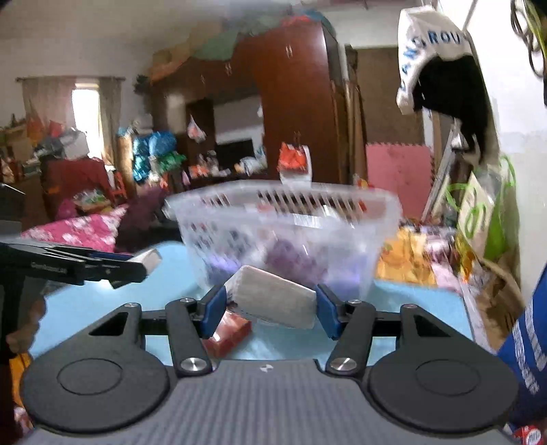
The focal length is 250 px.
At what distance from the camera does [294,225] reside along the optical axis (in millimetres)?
218

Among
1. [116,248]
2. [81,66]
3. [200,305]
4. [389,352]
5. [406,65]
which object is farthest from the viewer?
[81,66]

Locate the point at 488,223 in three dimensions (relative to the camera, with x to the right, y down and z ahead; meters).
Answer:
(0.704, -0.019, 0.604)

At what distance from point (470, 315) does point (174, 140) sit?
3.52 metres

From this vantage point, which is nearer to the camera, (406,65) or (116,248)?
(406,65)

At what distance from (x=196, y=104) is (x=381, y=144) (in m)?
2.42

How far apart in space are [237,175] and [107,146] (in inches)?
84.08

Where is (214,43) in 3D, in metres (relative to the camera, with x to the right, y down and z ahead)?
(-0.682, -2.272, 2.479)

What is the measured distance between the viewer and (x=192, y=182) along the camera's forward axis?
3230 millimetres

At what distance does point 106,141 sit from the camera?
3093mm

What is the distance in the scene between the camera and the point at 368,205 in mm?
352

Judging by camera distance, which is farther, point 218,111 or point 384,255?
point 218,111

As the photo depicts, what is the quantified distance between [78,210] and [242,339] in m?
2.98

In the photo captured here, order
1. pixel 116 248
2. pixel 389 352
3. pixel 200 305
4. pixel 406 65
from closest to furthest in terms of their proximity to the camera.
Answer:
pixel 200 305, pixel 389 352, pixel 406 65, pixel 116 248

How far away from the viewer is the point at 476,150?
2.995ft

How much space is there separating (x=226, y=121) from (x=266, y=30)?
4.625 ft

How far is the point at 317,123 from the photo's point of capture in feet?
7.49

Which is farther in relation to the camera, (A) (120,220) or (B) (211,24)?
(B) (211,24)

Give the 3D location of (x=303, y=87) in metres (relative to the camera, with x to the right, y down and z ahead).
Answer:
(0.324, -1.400, 2.229)

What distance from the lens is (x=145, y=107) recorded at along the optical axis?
3405 millimetres

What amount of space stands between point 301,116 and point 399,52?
1507mm

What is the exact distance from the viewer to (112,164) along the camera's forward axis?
3.23 metres

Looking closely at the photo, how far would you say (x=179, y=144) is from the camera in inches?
127.03
